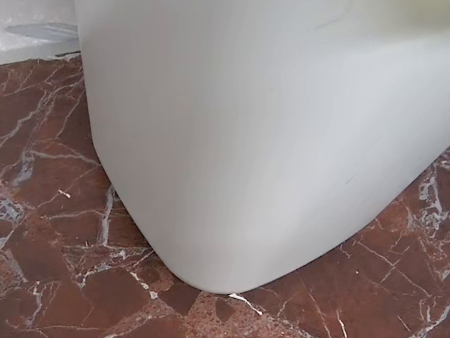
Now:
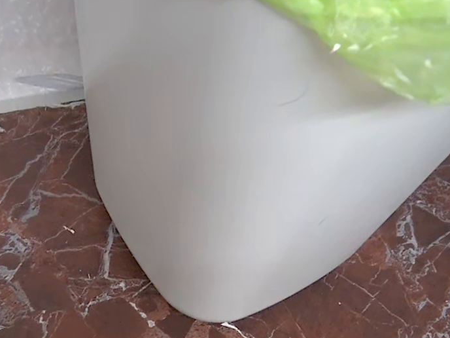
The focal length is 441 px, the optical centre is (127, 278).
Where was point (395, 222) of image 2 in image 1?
[419, 184]
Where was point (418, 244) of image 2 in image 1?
[442, 208]
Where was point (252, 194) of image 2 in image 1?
[272, 147]
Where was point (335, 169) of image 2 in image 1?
[374, 114]
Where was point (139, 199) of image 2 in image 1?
[141, 157]
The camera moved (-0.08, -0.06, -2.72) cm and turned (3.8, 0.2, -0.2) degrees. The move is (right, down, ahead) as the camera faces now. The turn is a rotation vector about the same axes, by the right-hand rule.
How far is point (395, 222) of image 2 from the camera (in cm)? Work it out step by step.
Same point in image 1: (419, 184)
Lens distortion: small, but non-square pixels can throw off triangulation
Depth by eye ≈ 41.6 cm
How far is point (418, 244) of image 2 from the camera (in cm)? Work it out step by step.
Same point in image 1: (442, 208)
Lens distortion: small, but non-square pixels can throw off triangulation
Depth by eye ≈ 40.6 cm
